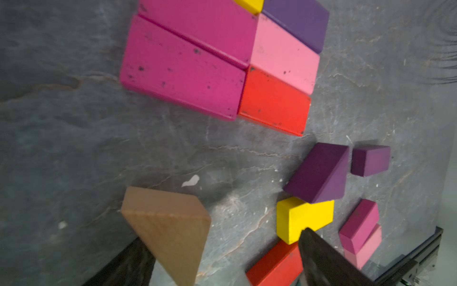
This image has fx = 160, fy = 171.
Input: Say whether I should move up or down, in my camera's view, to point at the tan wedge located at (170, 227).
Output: up
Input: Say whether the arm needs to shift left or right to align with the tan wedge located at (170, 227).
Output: left
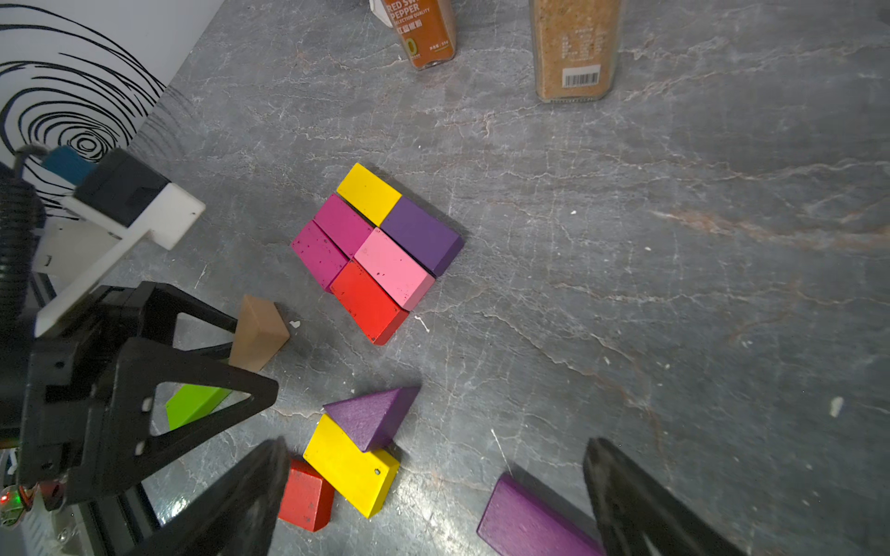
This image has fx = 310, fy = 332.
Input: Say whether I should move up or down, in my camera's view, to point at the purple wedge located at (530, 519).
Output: down
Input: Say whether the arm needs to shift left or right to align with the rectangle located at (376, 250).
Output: left
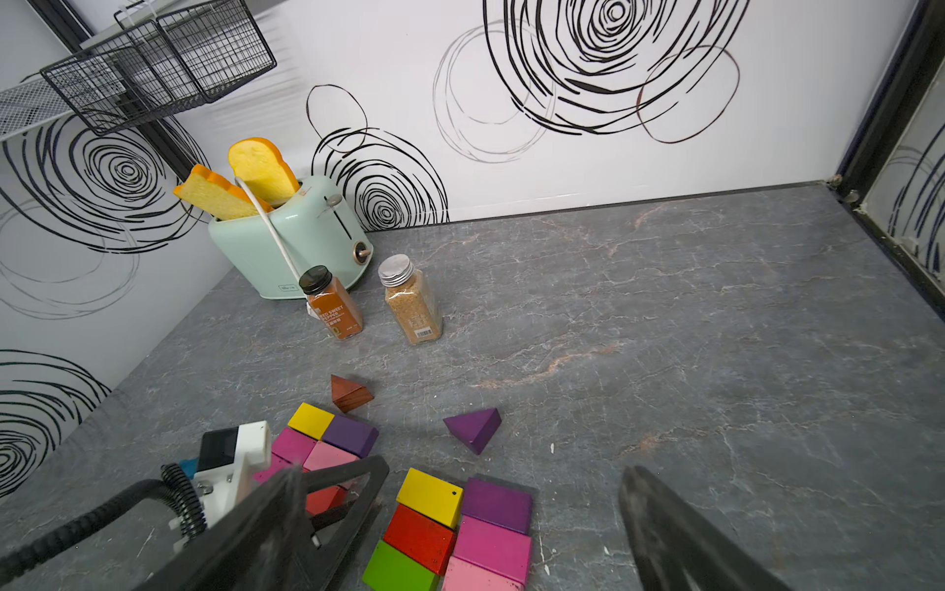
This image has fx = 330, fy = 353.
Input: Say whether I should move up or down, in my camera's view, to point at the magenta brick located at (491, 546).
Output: down
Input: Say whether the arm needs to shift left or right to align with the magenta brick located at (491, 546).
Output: right
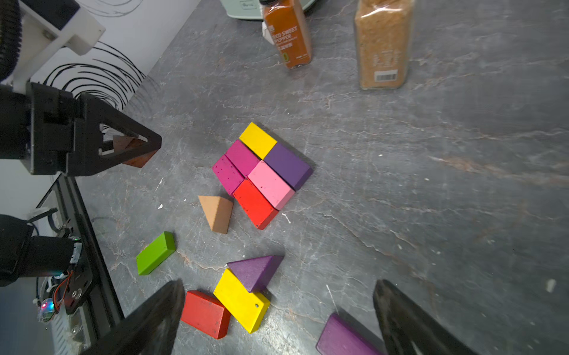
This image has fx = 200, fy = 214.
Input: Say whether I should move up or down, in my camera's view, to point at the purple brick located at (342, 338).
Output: down
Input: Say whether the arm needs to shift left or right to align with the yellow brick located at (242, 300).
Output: left
